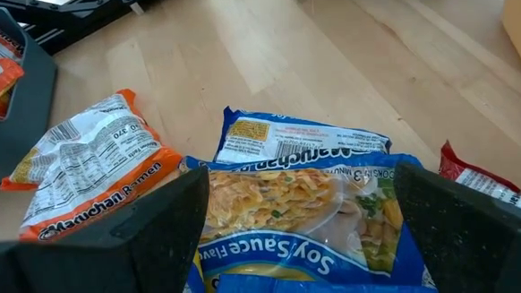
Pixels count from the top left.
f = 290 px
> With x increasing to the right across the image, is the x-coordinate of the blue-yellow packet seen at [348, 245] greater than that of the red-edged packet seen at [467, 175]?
no
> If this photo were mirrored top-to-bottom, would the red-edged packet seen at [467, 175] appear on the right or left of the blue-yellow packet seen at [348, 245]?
right
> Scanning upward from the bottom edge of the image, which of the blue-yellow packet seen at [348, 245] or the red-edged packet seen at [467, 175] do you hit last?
the red-edged packet
